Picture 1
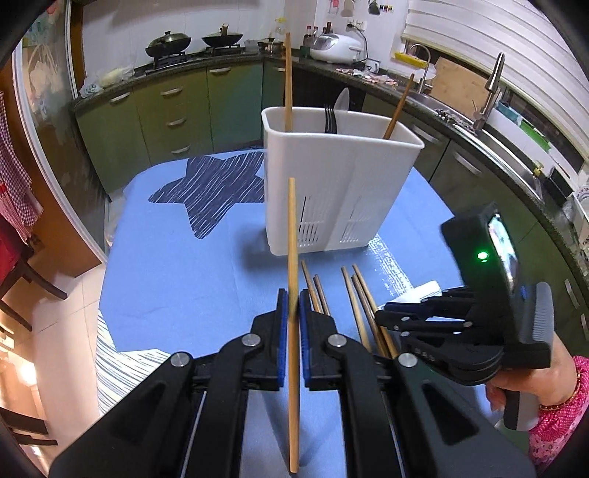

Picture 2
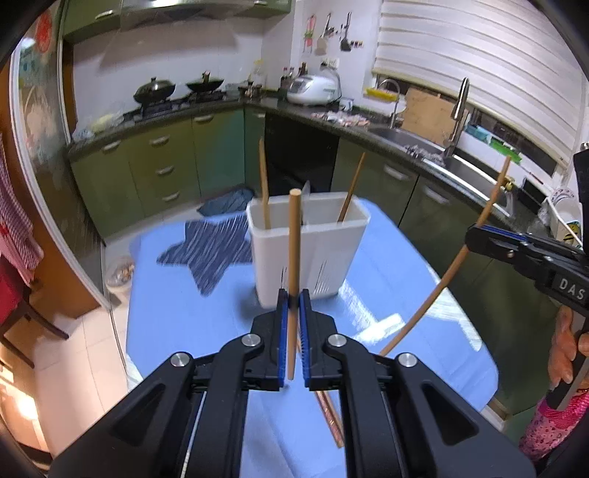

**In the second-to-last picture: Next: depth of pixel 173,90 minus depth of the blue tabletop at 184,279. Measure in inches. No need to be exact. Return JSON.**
{"result_in": 31}

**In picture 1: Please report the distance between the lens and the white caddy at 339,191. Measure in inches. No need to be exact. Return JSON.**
{"result_in": 8}

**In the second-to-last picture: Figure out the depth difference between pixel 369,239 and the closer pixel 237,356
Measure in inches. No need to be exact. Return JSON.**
{"result_in": 8}

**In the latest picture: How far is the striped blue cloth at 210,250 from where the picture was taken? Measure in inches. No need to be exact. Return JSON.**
{"result_in": 17}

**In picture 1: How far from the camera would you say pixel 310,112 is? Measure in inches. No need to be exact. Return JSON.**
{"result_in": 8}

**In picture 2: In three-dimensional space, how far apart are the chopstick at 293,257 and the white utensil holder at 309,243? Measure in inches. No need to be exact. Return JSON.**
{"result_in": 6}

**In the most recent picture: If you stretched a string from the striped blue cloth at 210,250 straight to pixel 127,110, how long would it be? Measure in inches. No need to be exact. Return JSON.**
{"result_in": 70}

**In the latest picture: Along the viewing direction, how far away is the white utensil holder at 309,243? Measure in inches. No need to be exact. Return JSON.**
{"result_in": 10}

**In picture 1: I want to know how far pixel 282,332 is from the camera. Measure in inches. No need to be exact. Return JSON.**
{"result_in": 3}

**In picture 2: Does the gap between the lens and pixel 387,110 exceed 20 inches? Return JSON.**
{"result": true}

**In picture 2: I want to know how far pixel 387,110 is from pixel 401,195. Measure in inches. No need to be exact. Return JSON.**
{"result_in": 31}

